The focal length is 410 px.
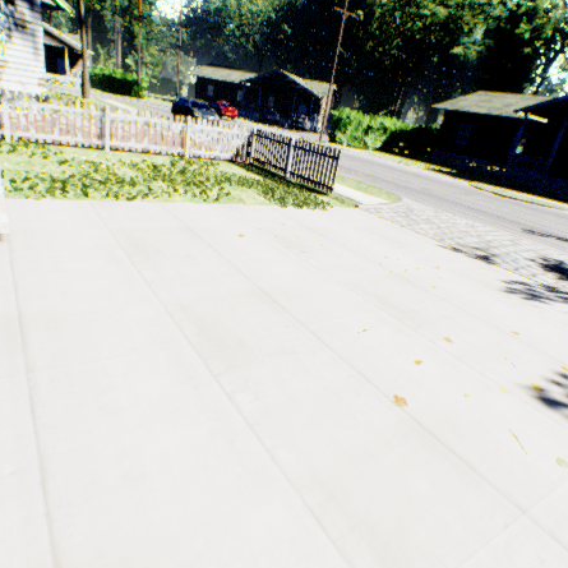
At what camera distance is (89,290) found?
4.36 metres

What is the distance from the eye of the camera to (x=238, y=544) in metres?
2.09

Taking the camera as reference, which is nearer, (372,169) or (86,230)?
(86,230)

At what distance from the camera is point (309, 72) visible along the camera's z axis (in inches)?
2819

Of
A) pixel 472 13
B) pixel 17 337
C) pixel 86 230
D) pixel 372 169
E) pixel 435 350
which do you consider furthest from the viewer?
pixel 472 13

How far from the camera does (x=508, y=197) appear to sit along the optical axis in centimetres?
1974

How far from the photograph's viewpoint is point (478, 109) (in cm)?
3362

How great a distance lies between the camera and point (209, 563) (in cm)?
199

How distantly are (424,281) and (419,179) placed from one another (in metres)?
16.1

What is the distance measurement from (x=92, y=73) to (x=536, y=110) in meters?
71.0

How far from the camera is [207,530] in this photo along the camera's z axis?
214 centimetres

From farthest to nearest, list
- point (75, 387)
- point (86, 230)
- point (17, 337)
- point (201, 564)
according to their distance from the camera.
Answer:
1. point (86, 230)
2. point (17, 337)
3. point (75, 387)
4. point (201, 564)

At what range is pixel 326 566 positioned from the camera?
2058 mm

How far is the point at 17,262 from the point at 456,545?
498 cm

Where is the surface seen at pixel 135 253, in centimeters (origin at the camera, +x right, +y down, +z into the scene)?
(-197, -41, 551)

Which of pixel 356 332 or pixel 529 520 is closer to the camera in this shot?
pixel 529 520

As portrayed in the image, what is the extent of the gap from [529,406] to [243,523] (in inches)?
113

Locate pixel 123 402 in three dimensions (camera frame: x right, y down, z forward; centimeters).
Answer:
(-114, 84, 291)

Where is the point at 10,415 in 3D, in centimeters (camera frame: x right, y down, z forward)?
(-175, 85, 265)

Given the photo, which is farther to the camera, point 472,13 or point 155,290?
point 472,13

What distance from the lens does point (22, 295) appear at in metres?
4.04

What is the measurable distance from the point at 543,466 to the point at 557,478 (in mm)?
108

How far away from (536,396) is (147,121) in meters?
12.9
